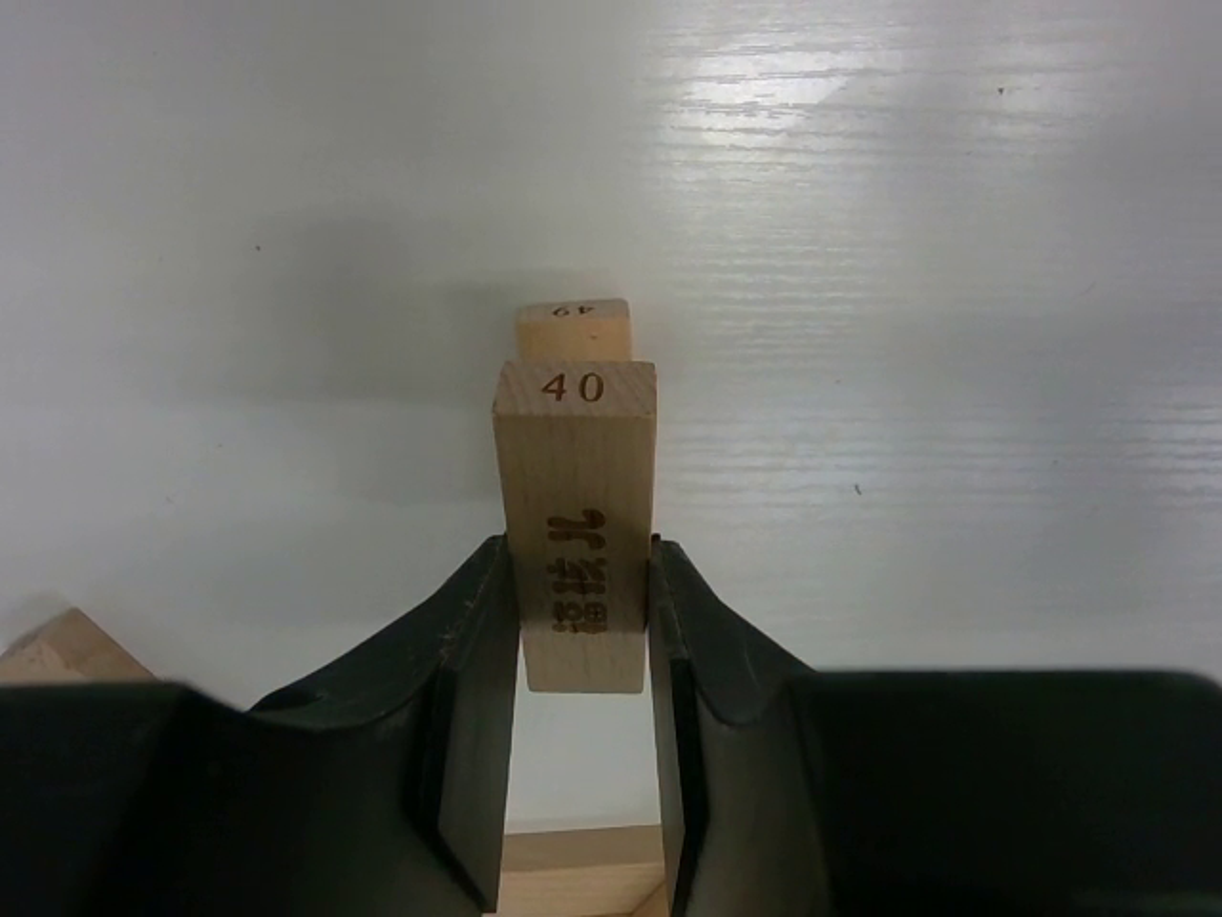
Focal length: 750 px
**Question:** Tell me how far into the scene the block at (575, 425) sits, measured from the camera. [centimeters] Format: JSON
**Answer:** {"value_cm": 11}

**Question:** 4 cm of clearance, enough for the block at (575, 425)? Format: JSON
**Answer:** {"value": true}

